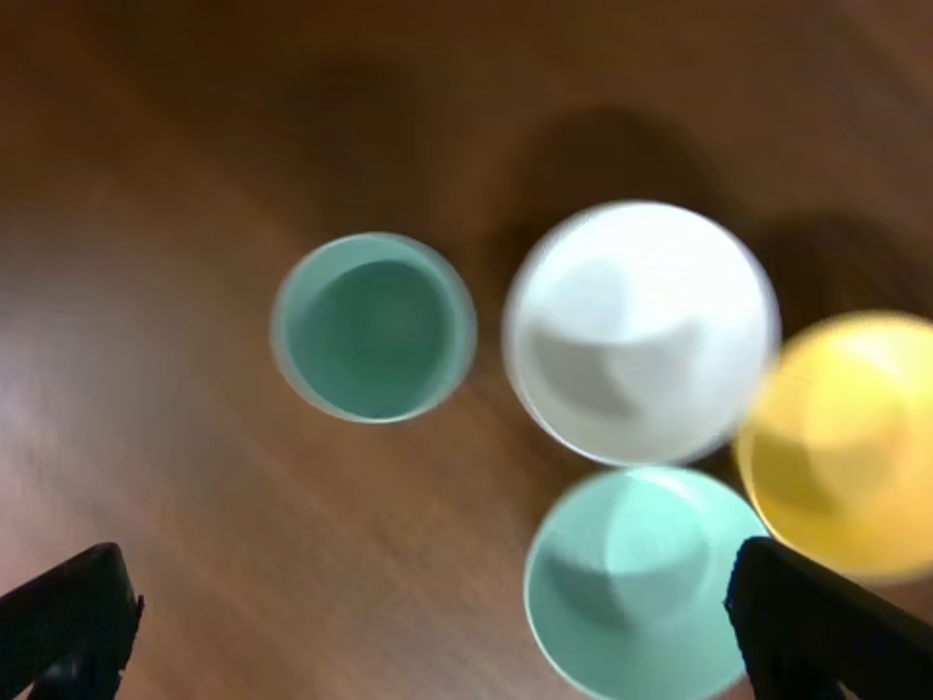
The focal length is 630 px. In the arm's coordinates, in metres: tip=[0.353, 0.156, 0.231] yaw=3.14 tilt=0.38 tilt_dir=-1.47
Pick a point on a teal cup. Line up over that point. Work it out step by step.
Teal cup: pixel (374, 317)
Spot straight below the gripper: (457, 381)
Gap right in the picture: about -0.044 m
Gap up in the picture: about 0.034 m
Picture right, in the arm's axes = (cos(yaw), sin(yaw)) = (cos(3.14), sin(3.14)) = (-1.000, 0.002)
Picture up, in the arm's axes = (-sin(yaw), cos(yaw)) = (-0.002, -1.000)
Move = gap right * picture right + gap up * picture up = -0.044 * (-1.000, 0.002) + 0.034 * (-0.002, -1.000) = (0.044, -0.034) m
Target = tip + move = (0.353, 0.156) + (0.044, -0.034) = (0.397, 0.122) m
Length of the move = sqrt(0.044^2 + (-0.034)^2) = 0.056 m
Already lined up (within 0.02 m)? 0.056 >= 0.02, so no
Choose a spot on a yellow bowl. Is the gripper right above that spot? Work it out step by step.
Yellow bowl: pixel (875, 440)
Spot straight below the gripper: (457, 381)
Gap right in the picture: about 0.219 m
Gap up in the picture: about -0.029 m
Picture right, in the arm's axes = (cos(yaw), sin(yaw)) = (cos(3.14), sin(3.14)) = (-1.000, 0.002)
Picture up, in the arm's axes = (-sin(yaw), cos(yaw)) = (-0.002, -1.000)
Move = gap right * picture right + gap up * picture up = 0.219 * (-1.000, 0.002) + (-0.029) * (-0.002, -1.000) = (-0.219, 0.029) m
Target = tip + move = (0.353, 0.156) + (-0.219, 0.029) = (0.134, 0.185) m
Length of the move = sqrt((-0.219)^2 + 0.029^2) = 0.221 m
Lined up (within 0.02 m)? 0.221 >= 0.02, so no
